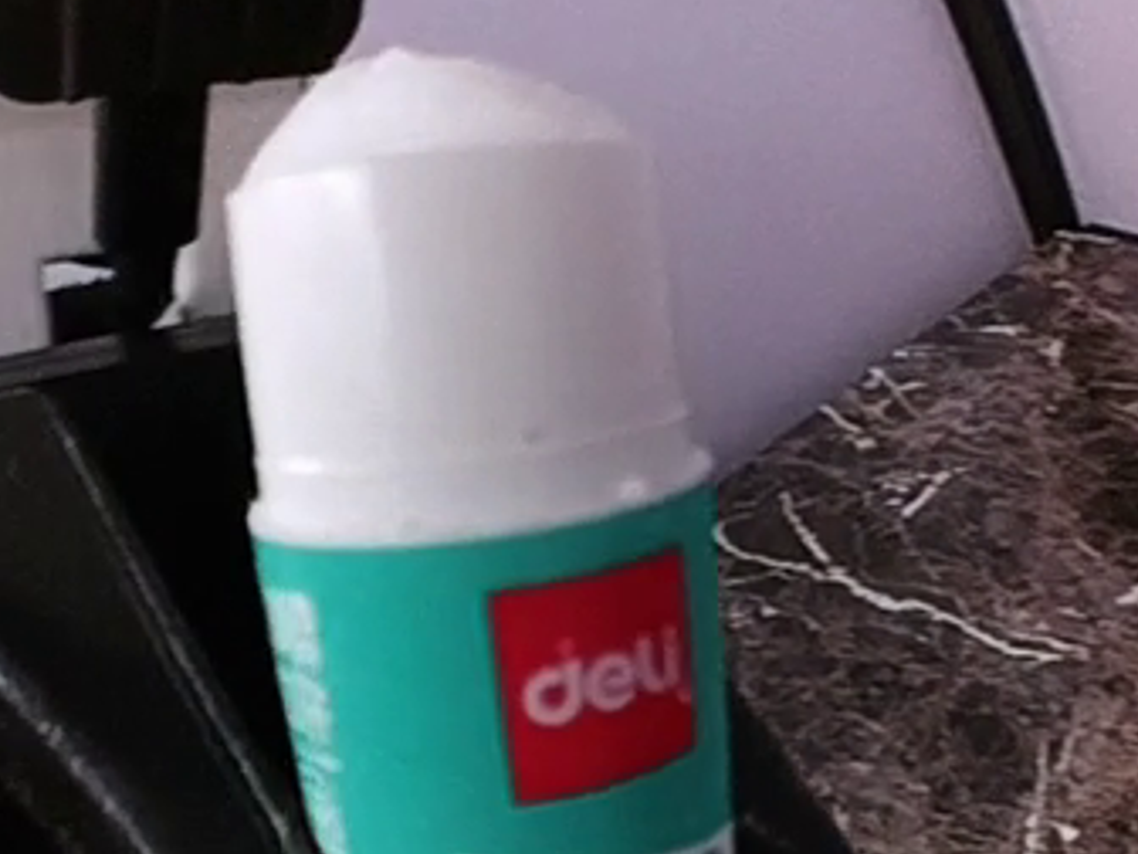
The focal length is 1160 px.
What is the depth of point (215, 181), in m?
0.11
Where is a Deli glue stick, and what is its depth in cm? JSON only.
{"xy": [486, 506], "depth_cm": 4.9}
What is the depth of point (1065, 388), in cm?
61.1
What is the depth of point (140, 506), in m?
0.10
